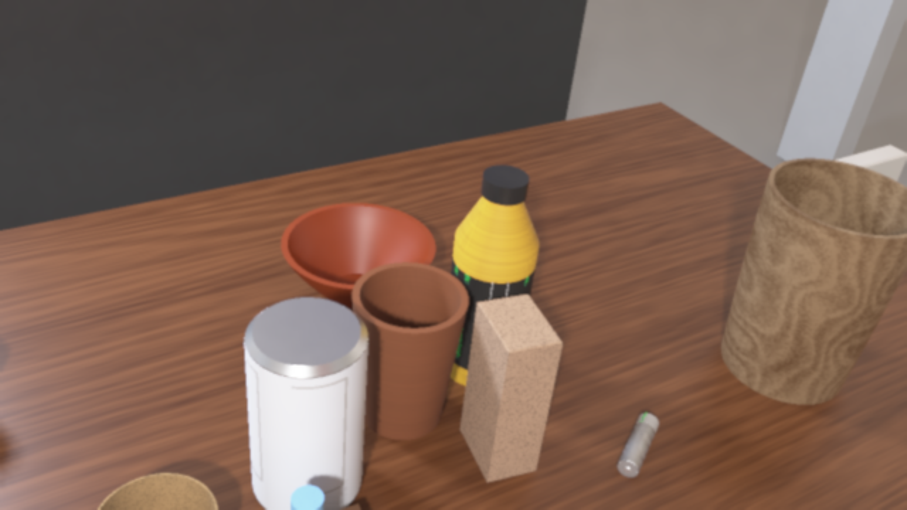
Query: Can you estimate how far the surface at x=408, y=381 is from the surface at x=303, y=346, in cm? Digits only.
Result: 10
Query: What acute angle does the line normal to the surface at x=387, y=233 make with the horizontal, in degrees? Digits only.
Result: 36
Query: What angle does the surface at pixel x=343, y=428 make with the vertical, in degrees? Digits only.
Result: 0
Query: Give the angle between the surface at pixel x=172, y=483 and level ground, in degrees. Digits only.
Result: 90
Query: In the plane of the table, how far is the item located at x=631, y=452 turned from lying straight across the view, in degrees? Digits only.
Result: 64
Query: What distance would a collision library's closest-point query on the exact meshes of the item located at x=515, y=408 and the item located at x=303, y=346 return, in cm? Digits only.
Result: 7
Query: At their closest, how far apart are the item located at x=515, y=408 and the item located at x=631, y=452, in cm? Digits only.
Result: 5
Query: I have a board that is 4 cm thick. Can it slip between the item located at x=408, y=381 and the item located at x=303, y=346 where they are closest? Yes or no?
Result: no
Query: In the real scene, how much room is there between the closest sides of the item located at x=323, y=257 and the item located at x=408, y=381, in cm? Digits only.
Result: 4
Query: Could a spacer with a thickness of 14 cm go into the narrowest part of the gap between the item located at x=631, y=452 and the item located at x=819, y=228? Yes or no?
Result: no
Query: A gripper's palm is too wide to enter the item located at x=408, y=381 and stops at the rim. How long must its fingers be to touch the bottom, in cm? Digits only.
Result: 10
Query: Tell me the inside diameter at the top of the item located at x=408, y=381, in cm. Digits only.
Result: 6
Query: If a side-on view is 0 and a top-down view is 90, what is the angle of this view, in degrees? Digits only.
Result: 34
